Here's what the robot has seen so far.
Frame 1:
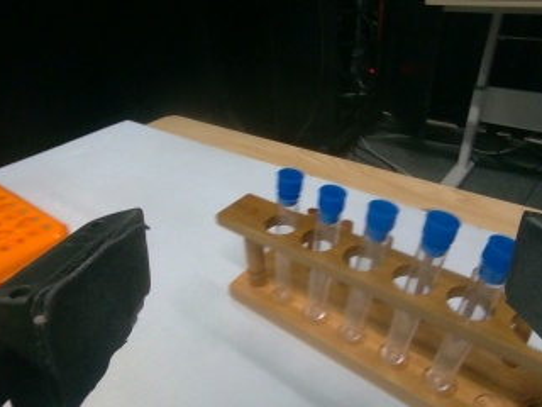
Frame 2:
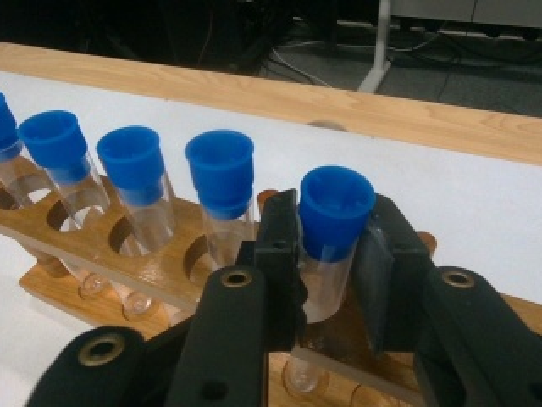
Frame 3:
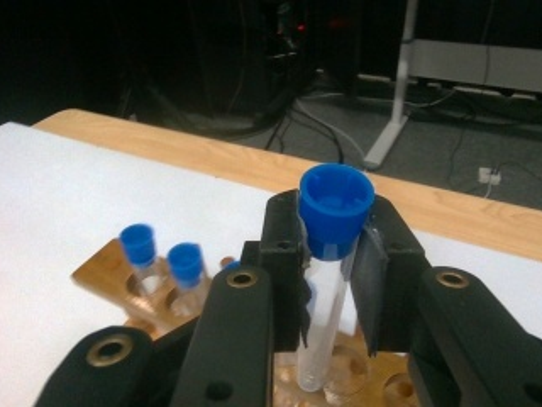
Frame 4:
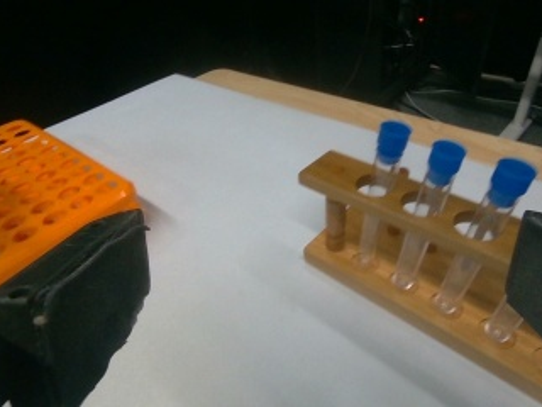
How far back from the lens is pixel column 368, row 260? Depth: 25 cm.
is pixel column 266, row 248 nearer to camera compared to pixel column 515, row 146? Yes.
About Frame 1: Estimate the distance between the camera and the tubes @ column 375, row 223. Around 19 cm.
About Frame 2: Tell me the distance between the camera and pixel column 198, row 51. It's about 150 cm away.
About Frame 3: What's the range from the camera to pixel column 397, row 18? It's about 179 cm away.
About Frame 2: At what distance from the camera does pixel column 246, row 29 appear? That's 164 cm.
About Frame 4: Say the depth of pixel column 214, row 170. Depth: 41 cm.
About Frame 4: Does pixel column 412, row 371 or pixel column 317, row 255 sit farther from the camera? Probably pixel column 317, row 255.
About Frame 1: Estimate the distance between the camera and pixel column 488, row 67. That's 138 cm.
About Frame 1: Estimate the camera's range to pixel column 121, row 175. 51 cm, roughly.
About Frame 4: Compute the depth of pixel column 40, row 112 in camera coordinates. About 105 cm from the camera.
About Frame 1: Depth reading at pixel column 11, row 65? Roughly 103 cm from the viewpoint.
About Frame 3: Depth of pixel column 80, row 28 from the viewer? Looks like 140 cm.
